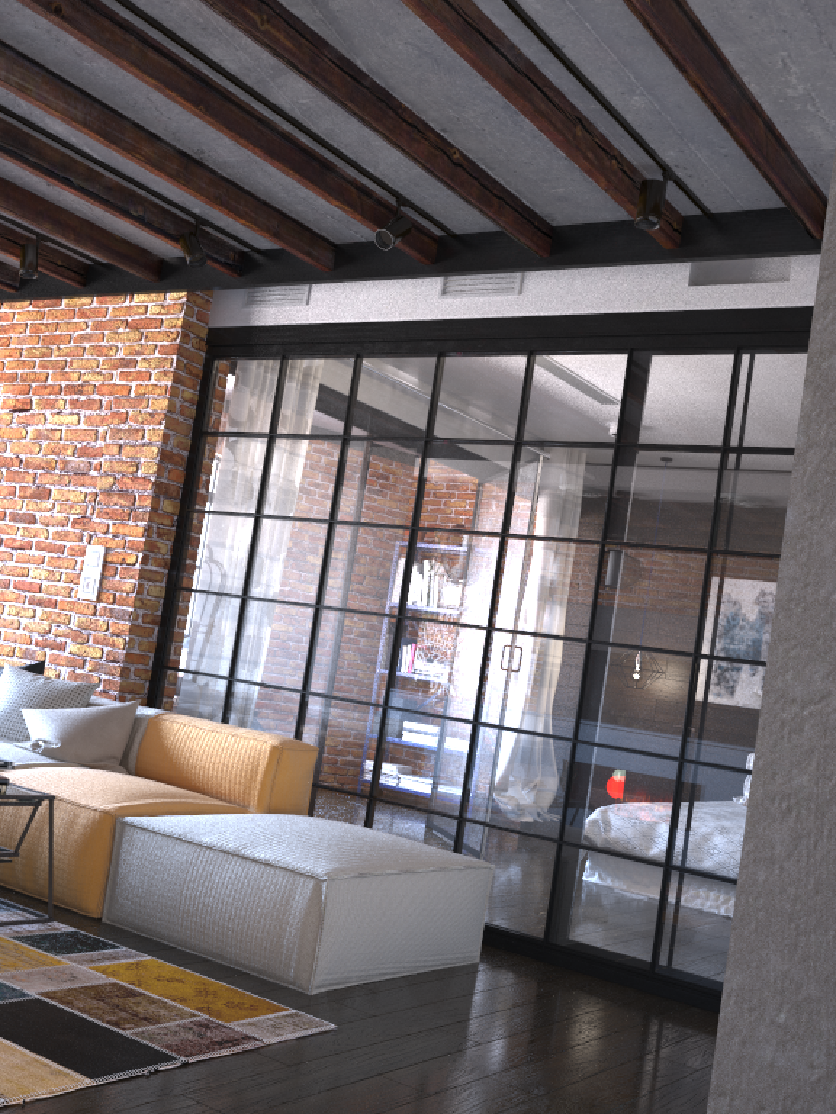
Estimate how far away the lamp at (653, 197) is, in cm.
420.4
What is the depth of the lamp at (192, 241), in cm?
543.2
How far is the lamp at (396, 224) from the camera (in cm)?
481.5
